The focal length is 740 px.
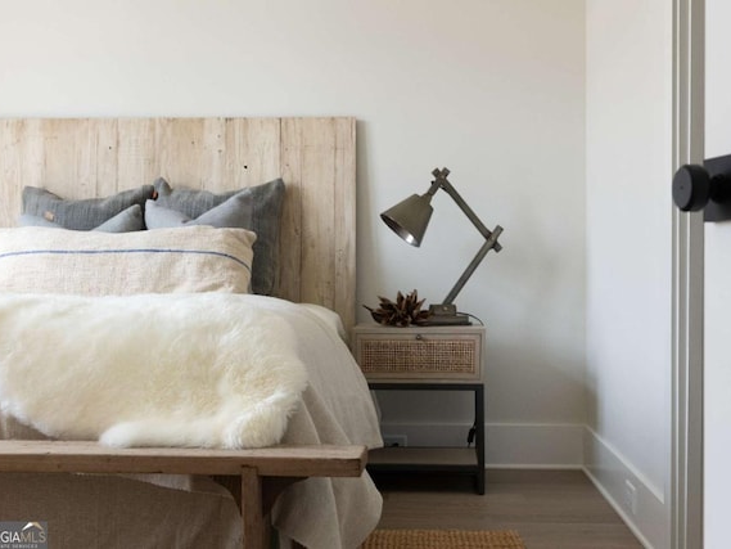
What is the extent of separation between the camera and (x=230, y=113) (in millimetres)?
3143

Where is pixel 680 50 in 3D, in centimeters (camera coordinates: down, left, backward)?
(-60, -84, -197)

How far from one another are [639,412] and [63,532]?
169 cm

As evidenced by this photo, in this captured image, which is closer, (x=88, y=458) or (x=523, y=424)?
(x=88, y=458)

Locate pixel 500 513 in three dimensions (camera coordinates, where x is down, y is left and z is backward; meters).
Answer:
(0.79, -0.45, -2.45)

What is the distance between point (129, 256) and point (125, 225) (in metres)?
0.41

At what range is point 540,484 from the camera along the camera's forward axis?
280 centimetres

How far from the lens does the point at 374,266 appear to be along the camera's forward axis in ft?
10.2

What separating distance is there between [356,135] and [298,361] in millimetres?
1785

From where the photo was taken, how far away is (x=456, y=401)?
3.05 metres

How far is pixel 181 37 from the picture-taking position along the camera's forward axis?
3.15m

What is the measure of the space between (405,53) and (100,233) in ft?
4.69

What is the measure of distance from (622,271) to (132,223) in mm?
1782

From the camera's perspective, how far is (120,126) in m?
3.13

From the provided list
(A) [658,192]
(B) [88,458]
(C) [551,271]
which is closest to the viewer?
(B) [88,458]

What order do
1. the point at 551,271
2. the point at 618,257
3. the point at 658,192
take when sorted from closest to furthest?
the point at 658,192, the point at 618,257, the point at 551,271

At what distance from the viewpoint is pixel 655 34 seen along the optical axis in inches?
84.6

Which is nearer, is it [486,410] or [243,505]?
[243,505]

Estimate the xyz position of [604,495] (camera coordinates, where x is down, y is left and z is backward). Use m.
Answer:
(0.79, -0.85, -2.63)

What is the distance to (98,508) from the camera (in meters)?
1.45

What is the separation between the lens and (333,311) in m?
2.94

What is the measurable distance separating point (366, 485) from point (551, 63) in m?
2.07

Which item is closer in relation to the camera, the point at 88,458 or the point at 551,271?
the point at 88,458
